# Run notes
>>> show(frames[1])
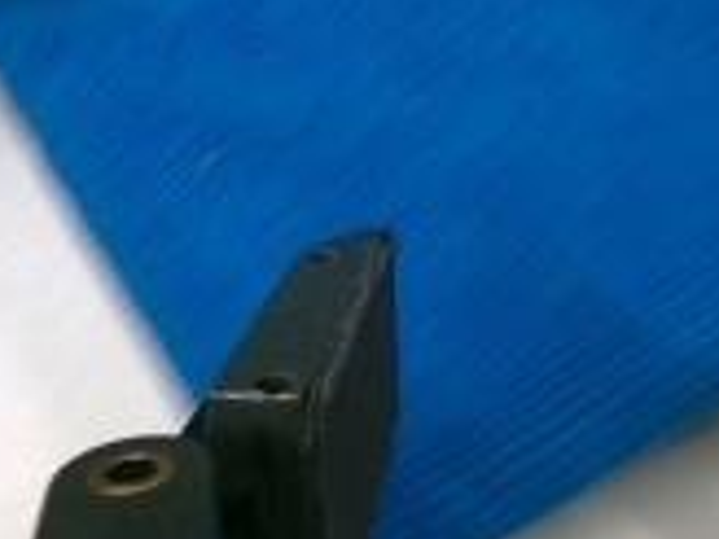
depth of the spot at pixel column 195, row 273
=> 6.3 inches
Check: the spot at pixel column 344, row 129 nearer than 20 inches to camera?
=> Yes
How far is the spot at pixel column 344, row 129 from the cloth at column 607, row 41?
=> 1.9 inches
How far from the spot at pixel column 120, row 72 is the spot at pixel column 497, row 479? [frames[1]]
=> 4.3 inches
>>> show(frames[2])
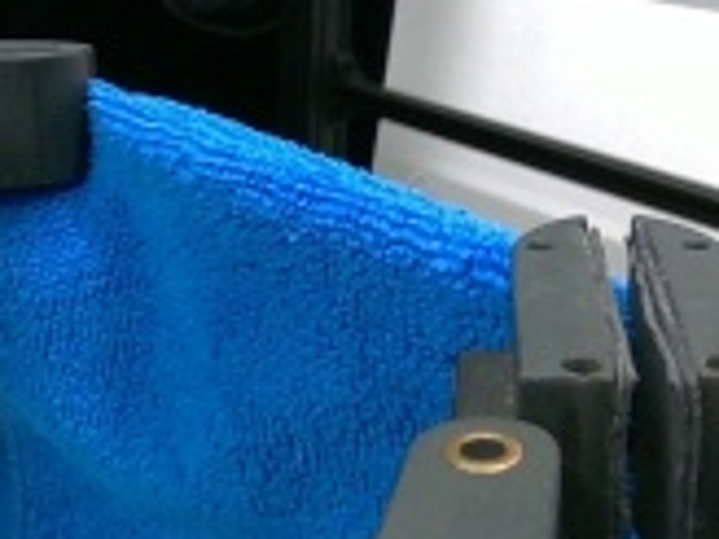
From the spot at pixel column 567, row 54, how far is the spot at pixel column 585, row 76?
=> 1.9 inches
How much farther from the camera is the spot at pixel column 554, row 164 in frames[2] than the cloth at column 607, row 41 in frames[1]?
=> 40.5 inches
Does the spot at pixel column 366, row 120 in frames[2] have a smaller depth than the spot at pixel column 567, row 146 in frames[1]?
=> No
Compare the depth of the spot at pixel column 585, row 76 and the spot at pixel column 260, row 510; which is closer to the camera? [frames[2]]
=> The spot at pixel column 260, row 510
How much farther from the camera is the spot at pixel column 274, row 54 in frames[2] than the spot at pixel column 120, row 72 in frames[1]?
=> 56.2 inches
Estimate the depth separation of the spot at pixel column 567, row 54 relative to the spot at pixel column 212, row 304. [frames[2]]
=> 50.6 inches
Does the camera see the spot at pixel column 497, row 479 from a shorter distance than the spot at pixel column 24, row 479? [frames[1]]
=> Yes
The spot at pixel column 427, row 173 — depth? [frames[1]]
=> 6.2 inches
